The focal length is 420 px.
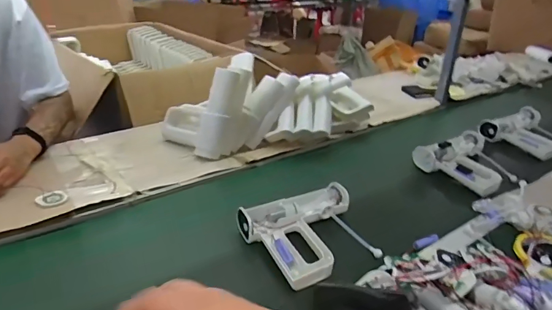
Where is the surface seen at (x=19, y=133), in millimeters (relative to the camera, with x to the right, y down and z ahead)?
(-557, -46, 906)

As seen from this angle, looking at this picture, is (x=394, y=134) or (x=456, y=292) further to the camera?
(x=394, y=134)

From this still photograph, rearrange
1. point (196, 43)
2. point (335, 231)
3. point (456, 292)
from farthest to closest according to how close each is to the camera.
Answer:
point (196, 43)
point (335, 231)
point (456, 292)

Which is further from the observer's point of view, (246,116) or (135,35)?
(135,35)

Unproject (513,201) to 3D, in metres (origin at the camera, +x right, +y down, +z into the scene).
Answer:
(0.486, 0.096, 0.854)

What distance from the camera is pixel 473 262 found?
2.101ft

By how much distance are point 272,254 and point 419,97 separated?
3.437 ft

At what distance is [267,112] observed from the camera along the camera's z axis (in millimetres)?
1041

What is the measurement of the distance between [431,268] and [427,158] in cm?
48.4

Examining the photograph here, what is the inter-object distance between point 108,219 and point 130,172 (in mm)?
205

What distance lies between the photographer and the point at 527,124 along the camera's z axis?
1.318 metres

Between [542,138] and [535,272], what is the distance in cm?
65.9

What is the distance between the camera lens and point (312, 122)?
103.7 cm

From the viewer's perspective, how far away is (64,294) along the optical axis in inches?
25.63

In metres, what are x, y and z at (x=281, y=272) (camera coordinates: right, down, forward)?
(0.009, 0.178, 0.632)

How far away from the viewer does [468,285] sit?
0.487m

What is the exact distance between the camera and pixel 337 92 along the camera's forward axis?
47.02 inches

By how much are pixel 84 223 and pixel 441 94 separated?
3.928 feet

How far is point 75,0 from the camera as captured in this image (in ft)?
6.804

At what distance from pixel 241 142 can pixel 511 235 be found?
0.603 metres

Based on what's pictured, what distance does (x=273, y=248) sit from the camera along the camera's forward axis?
0.663 metres

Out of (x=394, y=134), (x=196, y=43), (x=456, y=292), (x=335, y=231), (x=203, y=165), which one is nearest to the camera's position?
(x=456, y=292)

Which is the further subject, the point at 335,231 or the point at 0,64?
the point at 0,64
